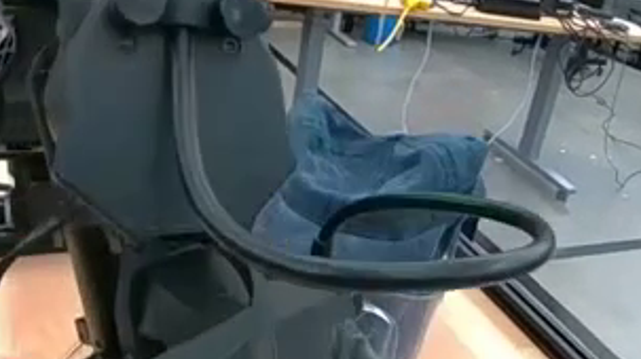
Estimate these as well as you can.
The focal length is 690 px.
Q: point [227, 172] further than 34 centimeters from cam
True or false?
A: False
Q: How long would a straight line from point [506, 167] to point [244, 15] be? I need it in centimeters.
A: About 314.8 centimeters
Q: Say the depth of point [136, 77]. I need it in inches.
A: About 7.4 inches
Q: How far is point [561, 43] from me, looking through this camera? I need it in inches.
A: About 114.1 inches
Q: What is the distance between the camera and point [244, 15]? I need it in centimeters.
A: About 19.5 centimeters
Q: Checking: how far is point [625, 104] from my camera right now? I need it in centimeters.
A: About 437.6 centimeters
